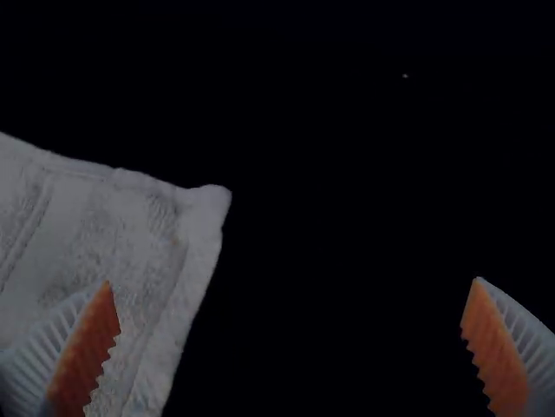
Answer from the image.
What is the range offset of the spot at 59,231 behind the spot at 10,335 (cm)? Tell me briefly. The spot at 59,231 is 2.3cm farther back.
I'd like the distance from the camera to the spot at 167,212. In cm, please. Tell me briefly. 18.4cm or so.
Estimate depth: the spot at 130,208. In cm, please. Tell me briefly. Its depth is about 18.5cm.
